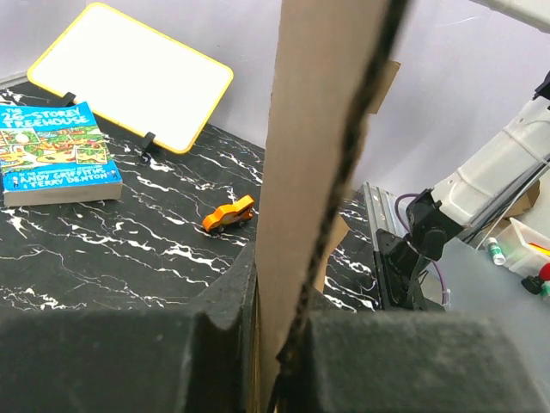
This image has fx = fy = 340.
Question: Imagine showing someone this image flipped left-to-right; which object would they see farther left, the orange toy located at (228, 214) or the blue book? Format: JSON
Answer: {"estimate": "the orange toy"}

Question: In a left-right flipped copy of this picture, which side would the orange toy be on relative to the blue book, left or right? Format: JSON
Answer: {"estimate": "left"}

